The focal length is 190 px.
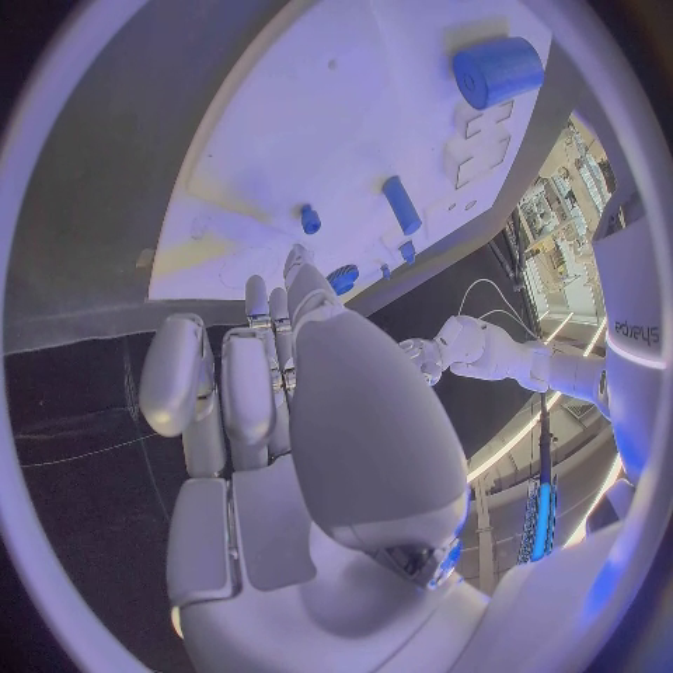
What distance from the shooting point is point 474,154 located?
4.34 inches

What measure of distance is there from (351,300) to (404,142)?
1.224 ft

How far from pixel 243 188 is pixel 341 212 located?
9.1cm

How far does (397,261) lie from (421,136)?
0.802 ft

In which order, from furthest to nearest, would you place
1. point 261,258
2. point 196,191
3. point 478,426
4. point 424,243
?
point 478,426 > point 424,243 > point 261,258 > point 196,191

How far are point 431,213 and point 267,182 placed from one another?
0.222 metres

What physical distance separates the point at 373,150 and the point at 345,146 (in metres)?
0.025

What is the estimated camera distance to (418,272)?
0.532 meters

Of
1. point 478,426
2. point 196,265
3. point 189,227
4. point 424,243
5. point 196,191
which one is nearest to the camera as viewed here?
point 196,191

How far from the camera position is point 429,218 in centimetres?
22.8

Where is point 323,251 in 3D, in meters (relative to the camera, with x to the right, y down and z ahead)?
(-0.008, -0.077, 0.210)

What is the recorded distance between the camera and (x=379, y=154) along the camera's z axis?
0.373 feet

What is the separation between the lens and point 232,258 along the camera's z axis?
15.9 cm

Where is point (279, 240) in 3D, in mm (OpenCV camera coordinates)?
(-48, -72, 169)

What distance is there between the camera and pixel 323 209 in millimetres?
143

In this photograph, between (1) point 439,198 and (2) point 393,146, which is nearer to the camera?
(2) point 393,146

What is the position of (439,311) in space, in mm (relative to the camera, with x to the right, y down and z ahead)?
(451, -76, 702)

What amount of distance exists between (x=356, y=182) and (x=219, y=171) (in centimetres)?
10.1

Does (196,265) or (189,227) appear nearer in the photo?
(189,227)

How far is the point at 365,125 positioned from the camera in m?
0.089

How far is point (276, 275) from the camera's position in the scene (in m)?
0.220

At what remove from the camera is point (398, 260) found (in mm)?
341

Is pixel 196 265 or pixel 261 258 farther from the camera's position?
pixel 261 258
